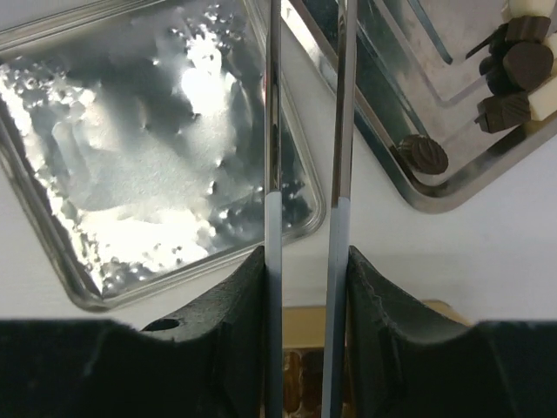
To move the steel tray seen at (424,37) toward the frame edge it is already nearest, should the wrist yaw left or right?
1. right
2. left
2
Which side of centre, left or right, is the only one the part of the steel tray seen at (424,37) is absent from?
1. left
2. right
1
If you swept your gaze across the photo from one side edge to the other, which edge, right or left, should you start from to reach the chocolate seen at (528,58) as late as possible?
1. right
2. left
2
